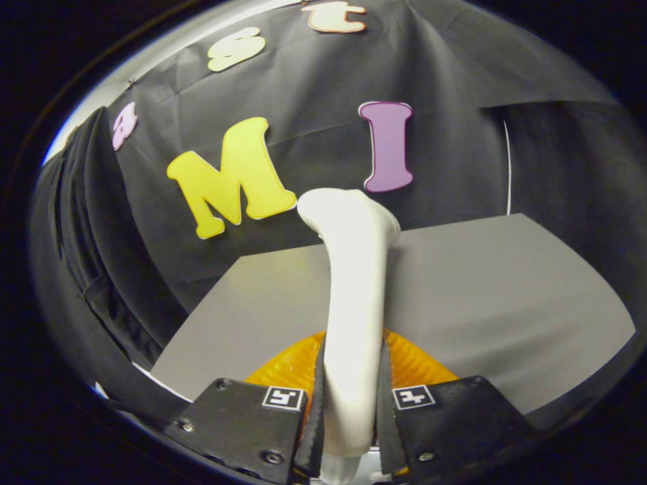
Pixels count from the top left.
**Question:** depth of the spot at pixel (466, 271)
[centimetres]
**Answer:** 18.4cm.

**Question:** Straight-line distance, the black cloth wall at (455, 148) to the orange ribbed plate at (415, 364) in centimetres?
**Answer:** 59.4cm.

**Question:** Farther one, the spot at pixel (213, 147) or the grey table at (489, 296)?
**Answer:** The spot at pixel (213, 147).

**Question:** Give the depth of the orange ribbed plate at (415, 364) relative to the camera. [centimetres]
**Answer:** 8.6cm.

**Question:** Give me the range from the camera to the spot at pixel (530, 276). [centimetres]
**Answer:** 13.5cm.

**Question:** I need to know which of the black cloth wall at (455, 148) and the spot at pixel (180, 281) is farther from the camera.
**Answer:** The spot at pixel (180, 281).

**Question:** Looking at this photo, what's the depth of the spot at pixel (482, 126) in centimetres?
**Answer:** 37.4cm.

